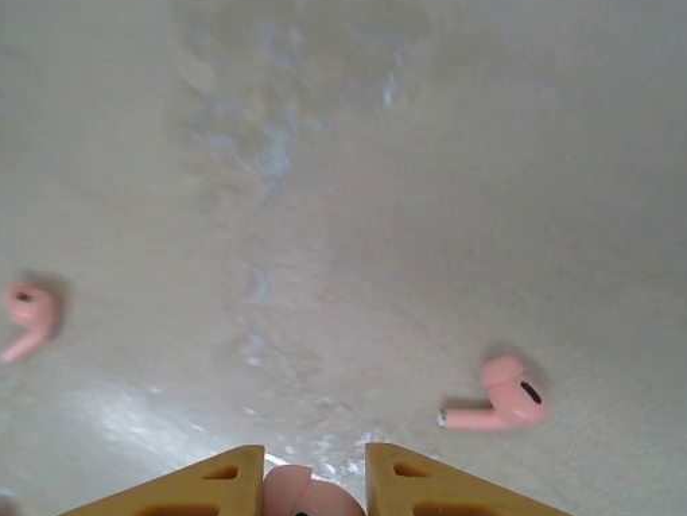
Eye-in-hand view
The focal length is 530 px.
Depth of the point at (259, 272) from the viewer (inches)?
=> 7.2
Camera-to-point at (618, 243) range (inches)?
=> 6.6
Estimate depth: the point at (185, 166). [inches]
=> 7.4
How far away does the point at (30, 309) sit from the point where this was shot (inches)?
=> 7.1
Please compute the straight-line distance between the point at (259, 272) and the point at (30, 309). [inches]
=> 3.3
